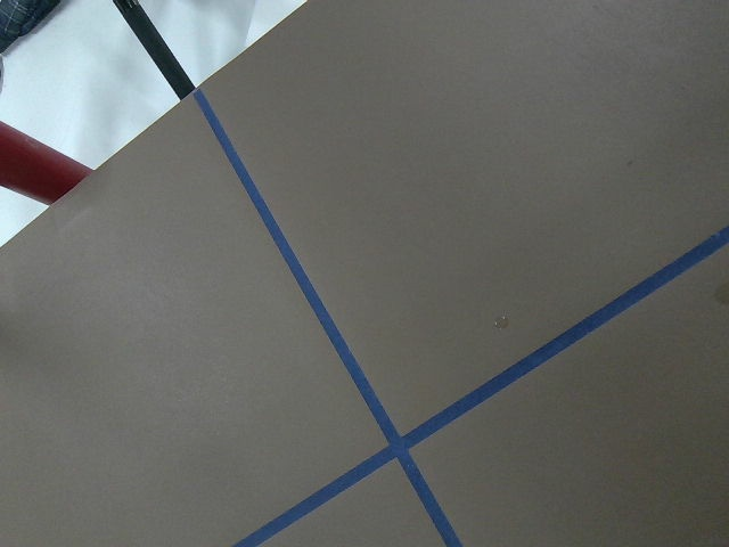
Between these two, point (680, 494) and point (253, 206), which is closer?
point (680, 494)

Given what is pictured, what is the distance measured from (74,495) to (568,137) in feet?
1.687

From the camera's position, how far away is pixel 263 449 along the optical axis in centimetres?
42.4

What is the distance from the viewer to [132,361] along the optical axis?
0.480 m

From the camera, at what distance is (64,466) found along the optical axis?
1.564 ft

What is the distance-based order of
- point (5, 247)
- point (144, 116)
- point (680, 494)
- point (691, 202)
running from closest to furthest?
point (680, 494)
point (691, 202)
point (5, 247)
point (144, 116)

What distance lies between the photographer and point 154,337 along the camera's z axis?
1.572 feet

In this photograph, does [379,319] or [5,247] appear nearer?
[379,319]

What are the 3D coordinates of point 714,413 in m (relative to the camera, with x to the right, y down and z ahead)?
(0.224, 0.087, 0.337)

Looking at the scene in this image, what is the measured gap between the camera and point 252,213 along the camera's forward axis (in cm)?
47.7

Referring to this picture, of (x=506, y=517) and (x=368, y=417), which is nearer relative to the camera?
(x=506, y=517)

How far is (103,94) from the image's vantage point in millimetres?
707

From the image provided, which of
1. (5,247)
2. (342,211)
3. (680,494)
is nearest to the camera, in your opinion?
(680,494)

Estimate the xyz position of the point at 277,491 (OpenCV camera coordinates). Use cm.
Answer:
(-6.8, 16.8, 41.3)

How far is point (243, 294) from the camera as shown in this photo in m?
0.461

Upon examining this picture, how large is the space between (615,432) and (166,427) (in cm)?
35.3

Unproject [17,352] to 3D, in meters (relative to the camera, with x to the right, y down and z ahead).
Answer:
(-0.344, 0.076, 0.523)

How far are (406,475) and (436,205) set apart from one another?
0.682 feet

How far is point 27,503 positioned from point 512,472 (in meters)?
0.430

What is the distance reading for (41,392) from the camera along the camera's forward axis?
19.81 inches

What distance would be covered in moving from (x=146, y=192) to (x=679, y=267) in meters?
0.464

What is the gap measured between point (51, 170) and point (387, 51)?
0.395 m

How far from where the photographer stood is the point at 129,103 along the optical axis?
689 mm
